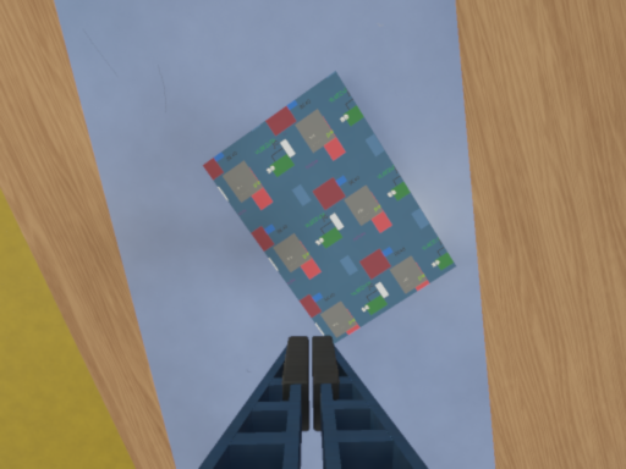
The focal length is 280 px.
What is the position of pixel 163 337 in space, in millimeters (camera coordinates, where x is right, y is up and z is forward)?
(-130, -90, 241)

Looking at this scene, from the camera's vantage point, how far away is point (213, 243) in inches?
9.07

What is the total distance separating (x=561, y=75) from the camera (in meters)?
0.22

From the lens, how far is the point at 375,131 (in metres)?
0.22

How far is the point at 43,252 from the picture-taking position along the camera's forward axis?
231mm

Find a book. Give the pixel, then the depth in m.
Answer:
[330,210], 0.218 m

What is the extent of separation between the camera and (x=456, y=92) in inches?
8.55

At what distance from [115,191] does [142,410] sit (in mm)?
197

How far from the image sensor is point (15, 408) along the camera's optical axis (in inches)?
47.10

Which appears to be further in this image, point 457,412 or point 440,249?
point 457,412

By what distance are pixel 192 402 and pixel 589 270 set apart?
36.8 centimetres

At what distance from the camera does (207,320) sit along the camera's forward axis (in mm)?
239

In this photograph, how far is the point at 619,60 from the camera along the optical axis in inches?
8.54

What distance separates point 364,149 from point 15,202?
28.5 cm

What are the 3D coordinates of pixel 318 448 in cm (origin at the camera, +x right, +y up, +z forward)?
(0.5, -19.9, 25.7)

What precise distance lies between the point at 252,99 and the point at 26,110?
0.581 ft

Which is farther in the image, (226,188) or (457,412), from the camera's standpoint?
(457,412)
